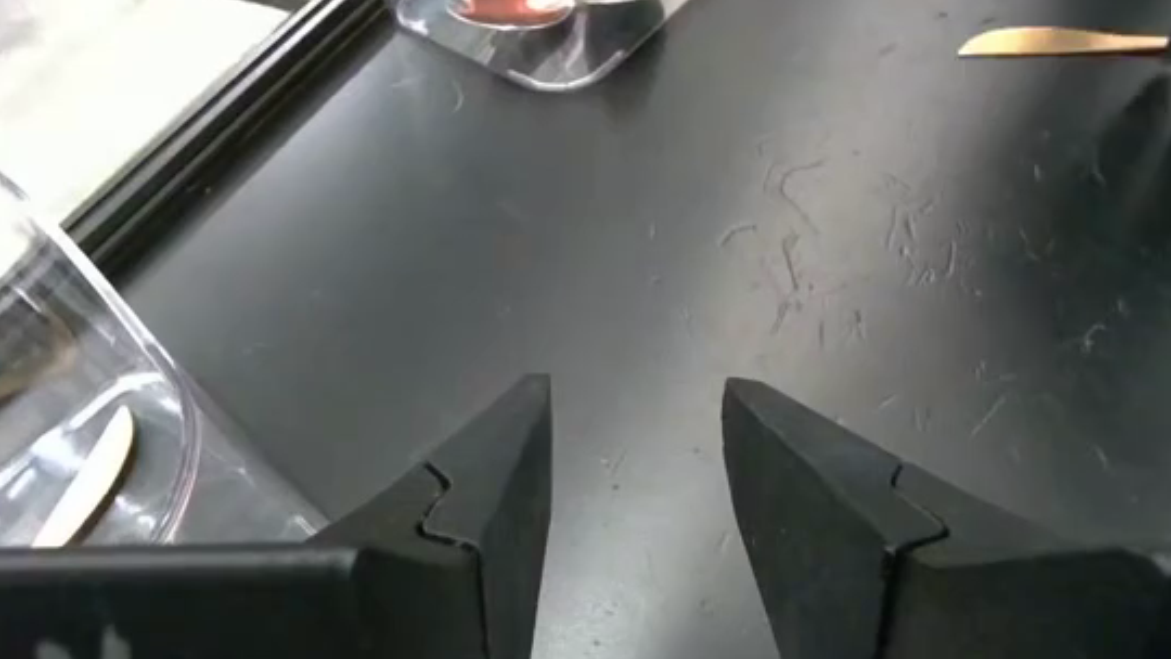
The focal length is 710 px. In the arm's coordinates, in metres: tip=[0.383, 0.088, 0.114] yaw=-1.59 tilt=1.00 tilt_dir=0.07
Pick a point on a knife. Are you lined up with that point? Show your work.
Knife: pixel (85, 493)
Spot straight below the gripper: (664, 590)
Offset right in the image ≈ -0.201 m
Offset up in the image ≈ 0.038 m
Image right, in the arm's axes = (cos(yaw), sin(yaw)) = (cos(-1.59), sin(-1.59)) = (-0.019, -1.000)
Image up, in the arm's axes = (-sin(yaw), cos(yaw)) = (1.000, -0.019)
Move = offset right × image right + offset up × image up = -0.201 × (-0.019, -1.000) + 0.038 × (1.000, -0.019) = (0.042, 0.200) m
Goal = tip + move = (0.383, 0.088) + (0.042, 0.200) = (0.425, 0.288) m
Length of the move = √(0.042² + 0.200²) = 0.204 m
Lined up (within 0.02 m)? 0.204 ≥ 0.02, so no
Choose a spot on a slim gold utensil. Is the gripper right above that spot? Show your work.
Slim gold utensil: pixel (1035, 40)
Spot straight below the gripper: (664, 590)
Offset right in the image ≈ 0.179 m
Offset up in the image ≈ 0.217 m
Image right, in the arm's axes = (cos(yaw), sin(yaw)) = (cos(-1.59), sin(-1.59)) = (-0.019, -1.000)
Image up, in the arm's axes = (-sin(yaw), cos(yaw)) = (1.000, -0.019)
Move = offset right × image right + offset up × image up = 0.179 × (-0.019, -1.000) + 0.217 × (1.000, -0.019) = (0.214, -0.183) m
Goal = tip + move = (0.383, 0.088) + (0.214, -0.183) = (0.597, -0.095) m
Length of the move = √(0.214² + (-0.183)²) = 0.282 m
Lined up (within 0.02 m)? 0.282 ≥ 0.02, so no
